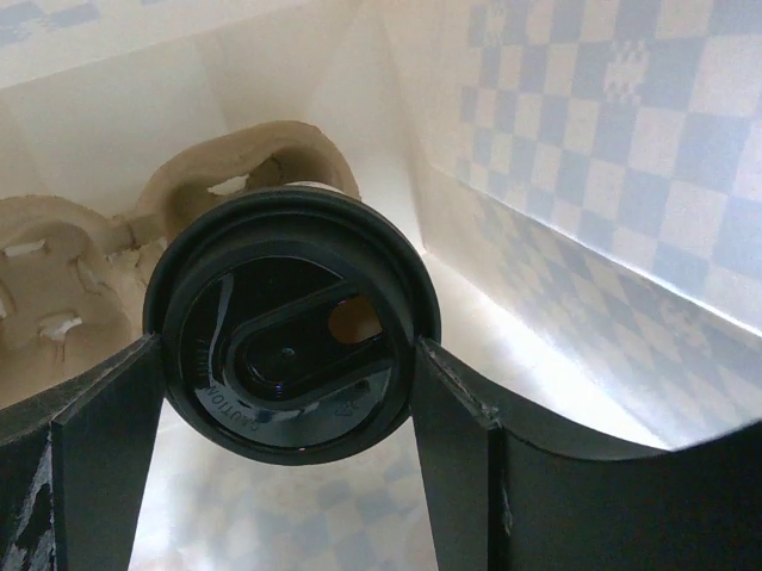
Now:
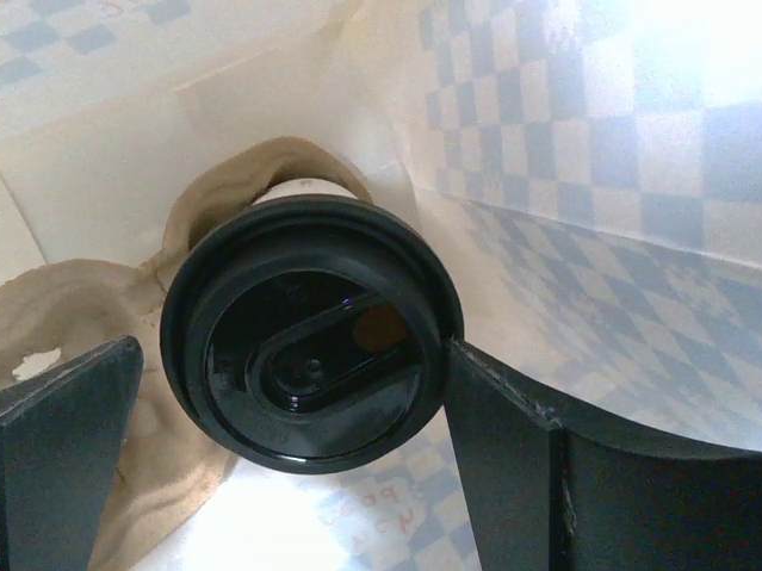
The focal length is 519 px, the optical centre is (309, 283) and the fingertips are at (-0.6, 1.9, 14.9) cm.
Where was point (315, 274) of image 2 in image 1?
[296, 262]
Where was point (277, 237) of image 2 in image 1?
[265, 223]
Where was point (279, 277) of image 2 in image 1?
[260, 261]
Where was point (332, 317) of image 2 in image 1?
[307, 305]
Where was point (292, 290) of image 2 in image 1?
[271, 274]
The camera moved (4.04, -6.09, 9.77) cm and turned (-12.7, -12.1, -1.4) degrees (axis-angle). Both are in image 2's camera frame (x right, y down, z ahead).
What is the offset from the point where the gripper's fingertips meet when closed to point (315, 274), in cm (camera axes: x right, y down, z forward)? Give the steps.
Match in image 1: (296, 262)
Lens distortion: small
Without the rotation = (296, 262) rotated by (12.7, 12.1, 1.4) degrees = (411, 143)
Shift in y = 143 − 274 = -131 px
Pixels from centre = 143 − 283 = -140 px
Depth = (focal length × move down − pixels from centre × move ahead) ÷ shift = (519 × (-6.09) − (-140) × 9.77) ÷ (-131) = (-3160.71 − (-1367.8)) ÷ (-131) = -1792.91 ÷ (-131) = 13.7 cm
Right of the camera = (x − centre x) × depth ÷ focal length = (315 − 309) × 13.7 ÷ 519 = 0.2 cm
Down from the camera = (y − centre y) × depth ÷ focal length = (274 − 283) × 13.7 ÷ 519 = -0.2 cm
Offset = (right, down, depth) − fingertips = (0.2, -0.2, 13.7) − (-0.6, 1.9, 14.9) = (0.8, -2.1, -1.2) cm
Between the fingers? no
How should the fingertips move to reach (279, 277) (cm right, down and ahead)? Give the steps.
Match in image 1: (260, 261)
Lens distortion: small
Without the rotation = (260, 261) rotated by (12.7, 12.1, 1.4) degrees = (373, 142)
Shift in y = 142 − 277 = -135 px
Pixels from centre = 142 − 283 = -141 px
Depth = (focal length × move down − pixels from centre × move ahead) ÷ shift = (519 × (-6.09) − (-141) × 9.77) ÷ (-135) = (-3160.71 − (-1377.57)) ÷ (-135) = -1783.14 ÷ (-135) = 13.2 cm
Right of the camera = (x − centre x) × depth ÷ focal length = (279 − 309) × 13.2 ÷ 519 = -0.8 cm
Down from the camera = (y − centre y) × depth ÷ focal length = (277 − 283) × 13.2 ÷ 519 = -0.2 cm
Offset = (right, down, depth) − fingertips = (-0.8, -0.2, 13.2) − (-0.6, 1.9, 14.9) = (-0.2, -2.1, -1.7) cm
Between the fingers? no
